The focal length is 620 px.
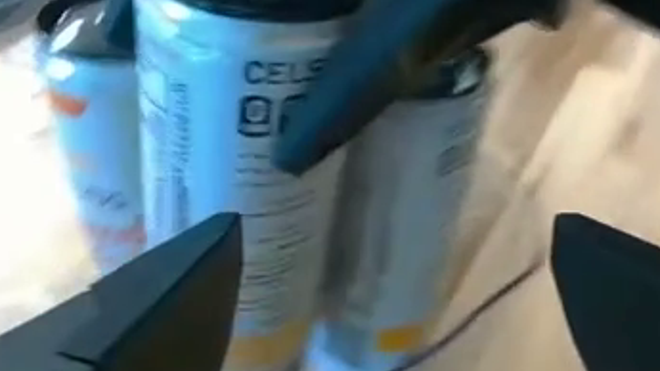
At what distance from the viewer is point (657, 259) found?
85 millimetres

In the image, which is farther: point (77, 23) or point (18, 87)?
point (18, 87)

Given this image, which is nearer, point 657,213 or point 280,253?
point 280,253

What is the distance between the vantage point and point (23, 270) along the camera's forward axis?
0.326m

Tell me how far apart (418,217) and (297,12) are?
3.69 inches

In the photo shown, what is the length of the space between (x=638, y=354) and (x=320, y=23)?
0.087 m

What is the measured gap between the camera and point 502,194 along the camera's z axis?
0.385 m

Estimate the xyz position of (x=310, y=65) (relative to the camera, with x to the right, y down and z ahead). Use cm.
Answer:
(-0.4, -2.6, 13.4)

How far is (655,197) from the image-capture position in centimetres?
38.9

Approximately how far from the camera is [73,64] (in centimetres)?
18.8

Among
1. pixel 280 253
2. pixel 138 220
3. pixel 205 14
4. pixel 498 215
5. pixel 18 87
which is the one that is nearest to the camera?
pixel 205 14

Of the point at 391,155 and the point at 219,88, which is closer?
the point at 219,88

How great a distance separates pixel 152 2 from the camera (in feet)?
0.437

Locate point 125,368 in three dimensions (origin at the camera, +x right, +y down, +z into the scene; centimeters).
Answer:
(-2.1, 1.8, 6.4)

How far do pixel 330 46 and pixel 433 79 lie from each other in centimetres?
4.9

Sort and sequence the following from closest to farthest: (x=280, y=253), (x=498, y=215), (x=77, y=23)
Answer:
1. (x=280, y=253)
2. (x=77, y=23)
3. (x=498, y=215)

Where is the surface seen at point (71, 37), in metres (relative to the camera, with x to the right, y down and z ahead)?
(-0.080, -0.046, 0.191)

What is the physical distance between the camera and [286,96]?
136 mm

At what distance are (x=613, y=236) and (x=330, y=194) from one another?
92mm

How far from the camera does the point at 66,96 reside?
0.194 meters

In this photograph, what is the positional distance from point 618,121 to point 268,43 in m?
0.390

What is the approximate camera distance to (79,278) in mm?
325
